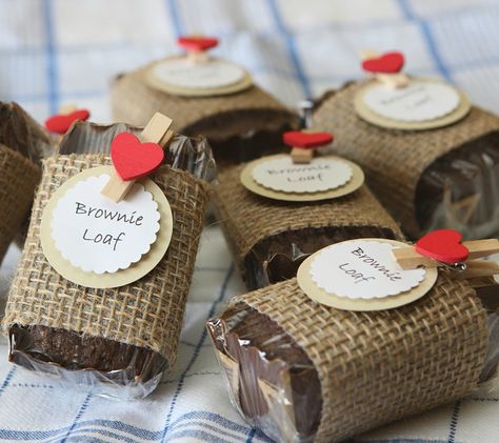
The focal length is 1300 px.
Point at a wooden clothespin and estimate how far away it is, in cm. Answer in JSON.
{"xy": [137, 156], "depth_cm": 47.8}
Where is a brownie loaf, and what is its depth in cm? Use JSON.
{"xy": [348, 357], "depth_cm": 43.0}
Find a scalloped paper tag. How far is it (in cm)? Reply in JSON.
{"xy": [362, 276], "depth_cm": 45.6}
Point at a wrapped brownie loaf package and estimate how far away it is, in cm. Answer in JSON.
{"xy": [110, 258], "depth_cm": 46.8}
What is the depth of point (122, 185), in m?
0.475
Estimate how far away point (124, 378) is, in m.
0.466
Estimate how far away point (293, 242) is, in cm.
50.7
